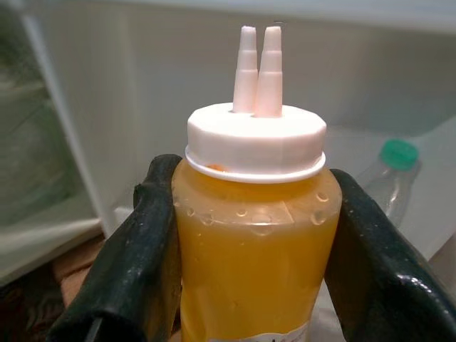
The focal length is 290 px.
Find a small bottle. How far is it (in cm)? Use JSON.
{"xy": [258, 199], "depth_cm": 6.3}
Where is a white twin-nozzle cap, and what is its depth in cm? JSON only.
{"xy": [254, 139], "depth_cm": 5.9}
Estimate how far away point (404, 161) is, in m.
0.24
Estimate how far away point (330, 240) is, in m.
0.07
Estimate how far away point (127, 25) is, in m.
0.21
